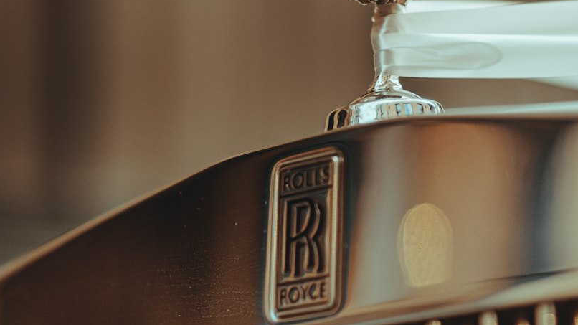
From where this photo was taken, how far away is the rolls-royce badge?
Around 32.7 in.
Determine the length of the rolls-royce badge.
Around 3.1 in.
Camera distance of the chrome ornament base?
Around 35.5 in.
